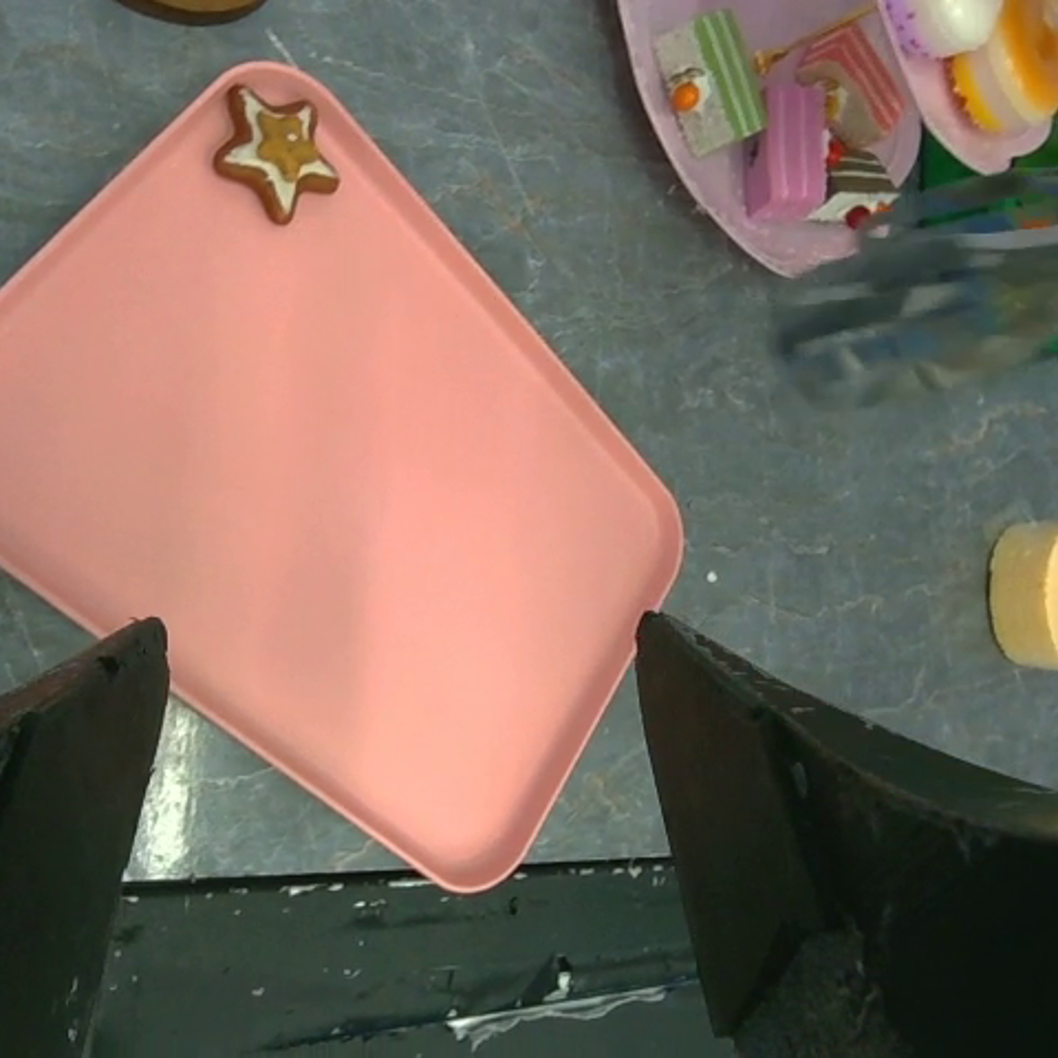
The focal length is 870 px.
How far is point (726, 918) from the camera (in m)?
0.107
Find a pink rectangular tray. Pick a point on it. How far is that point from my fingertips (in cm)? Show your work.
Where the fingertips would meet: pixel (398, 645), depth ≈ 14.9 cm
Pink rectangular tray: pixel (296, 441), depth ≈ 34.5 cm
Forward = object depth - fingertip depth = 34.5 - 14.9 = 19.6 cm
Right of the fingertips ≈ -4.3 cm
Down from the fingertips ≈ -5.5 cm
Distance = √(forward² + right² + down²) = √(19.6² + (-4.3)² + (-5.5)²) = 20.8 cm
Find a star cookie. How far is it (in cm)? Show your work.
Position in the image: (272, 155)
Edge pixels: (223, 147), (335, 170)
Span in pixels = √((335 - 223)² + (170 - 147)²) = 114 px
True span ≈ 4.6 cm
Depth = focal length · true span / span in pixels = 870 · 4.6 / 114 = 35.1 cm
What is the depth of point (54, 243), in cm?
28.8
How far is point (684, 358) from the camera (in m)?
0.467
